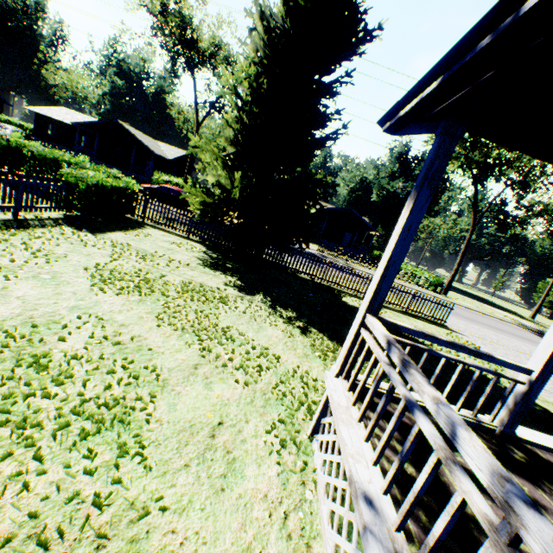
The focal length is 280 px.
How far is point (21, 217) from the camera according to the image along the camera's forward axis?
349 inches

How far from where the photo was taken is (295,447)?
3.82 m

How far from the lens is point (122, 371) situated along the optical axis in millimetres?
4055

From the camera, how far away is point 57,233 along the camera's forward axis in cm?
860

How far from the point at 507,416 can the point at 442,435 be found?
122cm

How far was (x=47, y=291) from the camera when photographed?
17.6 feet

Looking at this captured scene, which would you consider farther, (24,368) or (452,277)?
(452,277)

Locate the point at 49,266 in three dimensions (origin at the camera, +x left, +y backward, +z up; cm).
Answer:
(524, -639, 23)

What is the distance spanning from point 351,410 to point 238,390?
206 cm

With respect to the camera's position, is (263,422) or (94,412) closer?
(94,412)

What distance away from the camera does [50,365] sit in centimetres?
373

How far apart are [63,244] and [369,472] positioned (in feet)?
30.4

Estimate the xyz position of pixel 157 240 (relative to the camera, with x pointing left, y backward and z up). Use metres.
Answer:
(5.14, -11.95, 1.55)

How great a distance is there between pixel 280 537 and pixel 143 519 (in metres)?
1.31

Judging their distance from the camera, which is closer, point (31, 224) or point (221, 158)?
point (31, 224)

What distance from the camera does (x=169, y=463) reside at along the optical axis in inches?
119

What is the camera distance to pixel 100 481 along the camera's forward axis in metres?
2.63

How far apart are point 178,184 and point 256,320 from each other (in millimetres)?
30294

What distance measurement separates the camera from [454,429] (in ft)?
5.61

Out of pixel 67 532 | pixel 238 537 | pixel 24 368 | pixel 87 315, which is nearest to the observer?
pixel 67 532

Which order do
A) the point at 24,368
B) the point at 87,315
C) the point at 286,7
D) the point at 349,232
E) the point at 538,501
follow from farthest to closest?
1. the point at 349,232
2. the point at 286,7
3. the point at 87,315
4. the point at 24,368
5. the point at 538,501

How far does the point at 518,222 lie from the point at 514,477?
128ft

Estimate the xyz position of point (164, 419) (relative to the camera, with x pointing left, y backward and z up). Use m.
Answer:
(1.43, -3.53, -1.83)
